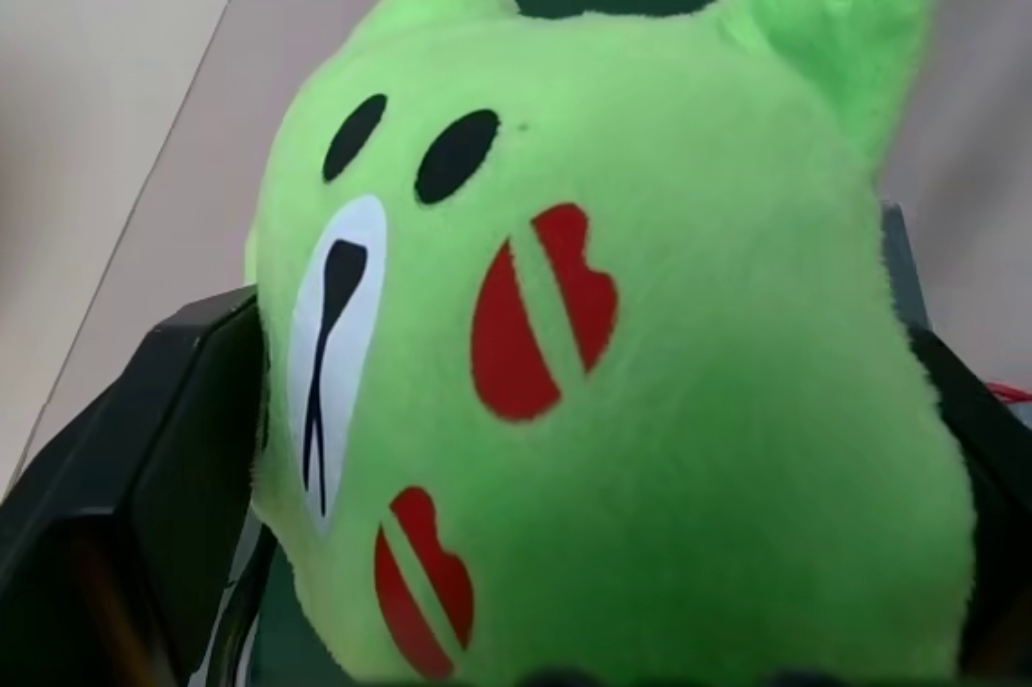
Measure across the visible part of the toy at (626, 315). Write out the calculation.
Actual span ≈ 6.6 cm
Opposite edges: (267, 332), (890, 303)
Apparent span = √((890 − 267)² + (332 − 303)²) = 624 px
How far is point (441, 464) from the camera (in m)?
0.064
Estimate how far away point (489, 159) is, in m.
0.066
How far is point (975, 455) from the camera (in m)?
0.066
